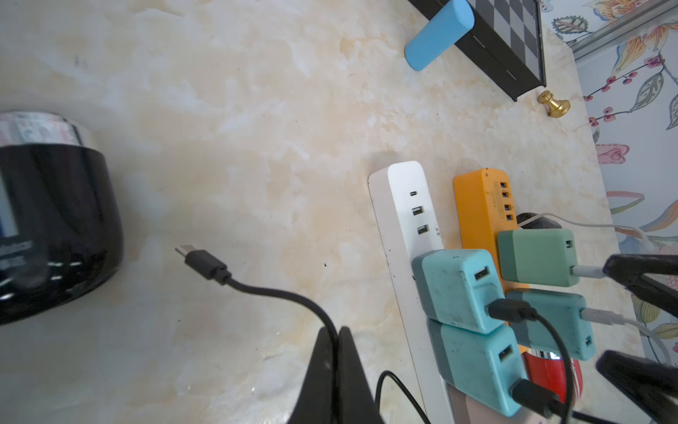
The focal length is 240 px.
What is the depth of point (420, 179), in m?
0.187
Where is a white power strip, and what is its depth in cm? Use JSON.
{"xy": [399, 187], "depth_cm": 17.6}
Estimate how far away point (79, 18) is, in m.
0.123
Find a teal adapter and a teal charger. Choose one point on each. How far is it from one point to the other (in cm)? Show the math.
Teal adapter: pixel (455, 276), depth ≈ 13.5 cm
Teal charger: pixel (559, 306), depth ≈ 17.6 cm
Difference in the image plane ≈ 10.2 cm
Depth difference = 17.6 - 13.5 = 4.1 cm
Straight-line distance = √(difference in the image plane² + depth difference²) = √(10.2² + 4.1²) = 11.0 cm
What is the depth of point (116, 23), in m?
0.130
